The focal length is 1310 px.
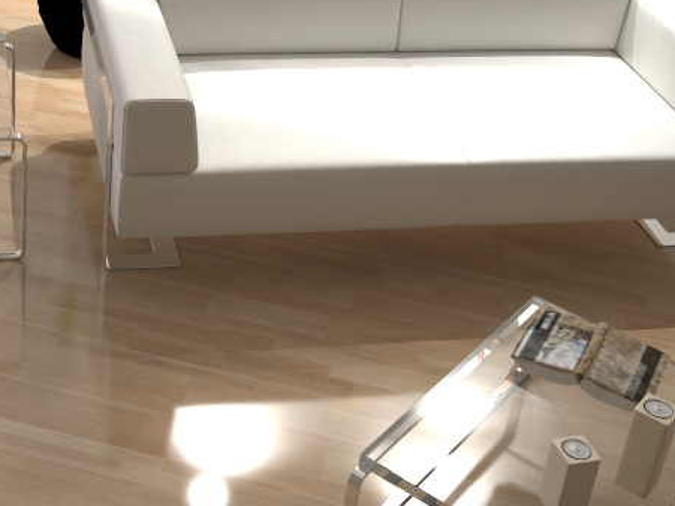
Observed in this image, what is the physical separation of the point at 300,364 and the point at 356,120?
2.17 ft

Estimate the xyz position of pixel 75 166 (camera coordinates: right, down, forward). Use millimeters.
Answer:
(-771, -252, 3811)

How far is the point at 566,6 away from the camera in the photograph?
3885 mm

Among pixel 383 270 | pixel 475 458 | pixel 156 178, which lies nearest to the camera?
pixel 475 458

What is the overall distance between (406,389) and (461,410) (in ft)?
1.43

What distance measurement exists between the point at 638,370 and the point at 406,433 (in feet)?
1.80

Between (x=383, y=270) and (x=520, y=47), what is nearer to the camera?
(x=383, y=270)

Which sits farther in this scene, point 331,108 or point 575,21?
point 575,21

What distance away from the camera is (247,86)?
3506mm

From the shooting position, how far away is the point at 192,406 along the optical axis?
3.02 metres

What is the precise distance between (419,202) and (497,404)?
0.73 m

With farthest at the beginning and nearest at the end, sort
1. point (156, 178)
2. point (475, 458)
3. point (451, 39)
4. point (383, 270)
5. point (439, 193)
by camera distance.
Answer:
1. point (451, 39)
2. point (383, 270)
3. point (439, 193)
4. point (156, 178)
5. point (475, 458)

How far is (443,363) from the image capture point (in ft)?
10.8

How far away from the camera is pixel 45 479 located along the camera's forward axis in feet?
9.08

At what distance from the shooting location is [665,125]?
3.63 metres

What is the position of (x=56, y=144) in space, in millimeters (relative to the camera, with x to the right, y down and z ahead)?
(-851, -326, 3903)

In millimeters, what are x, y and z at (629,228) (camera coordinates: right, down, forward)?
(836, -79, 3927)

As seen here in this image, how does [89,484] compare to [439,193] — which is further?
[439,193]

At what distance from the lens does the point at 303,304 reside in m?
3.40

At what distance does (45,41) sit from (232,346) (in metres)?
1.76

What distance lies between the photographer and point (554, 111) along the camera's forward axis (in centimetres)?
360

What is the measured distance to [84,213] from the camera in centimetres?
361

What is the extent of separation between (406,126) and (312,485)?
102 centimetres
